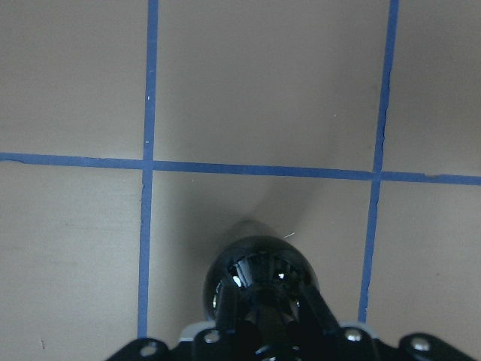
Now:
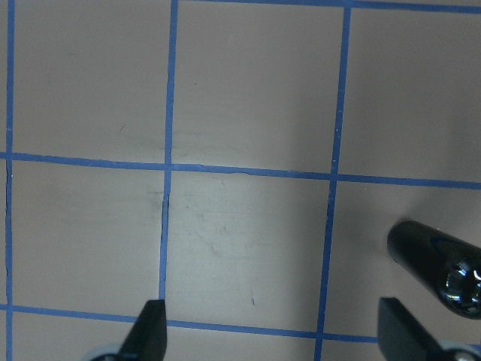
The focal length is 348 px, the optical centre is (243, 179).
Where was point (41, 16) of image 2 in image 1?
out of view
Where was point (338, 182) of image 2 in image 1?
[155, 172]
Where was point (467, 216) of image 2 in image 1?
[327, 214]
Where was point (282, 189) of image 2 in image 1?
[75, 183]
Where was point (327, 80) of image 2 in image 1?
[130, 27]
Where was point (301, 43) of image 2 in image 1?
out of view
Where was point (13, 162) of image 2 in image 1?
out of view
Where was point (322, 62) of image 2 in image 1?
[120, 2]
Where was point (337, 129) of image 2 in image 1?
[148, 98]
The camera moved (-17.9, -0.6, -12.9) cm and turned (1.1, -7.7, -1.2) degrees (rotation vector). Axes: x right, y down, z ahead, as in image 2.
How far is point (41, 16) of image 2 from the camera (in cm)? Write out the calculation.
Match in image 1: out of view, so can't triangulate
Estimated depth: about 49.6 cm
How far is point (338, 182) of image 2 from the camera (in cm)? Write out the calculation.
Match in image 1: (155, 172)
Lens distortion: small
Without the rotation = (155, 172) rotated by (-1.1, 7.7, 1.2) degrees = (204, 177)
Parallax in x = 204 - 338 = -134 px
Pixels from centre = 204 - 243 = -39 px
Depth = (focal length * move right - pixels from centre * move ahead) / parallax = (348 * (-17.9) - (-39) * (-12.9)) / (-134) = (-6229.2 - 503.1) / (-134) = -6732.3 / (-134) = 50.2 cm
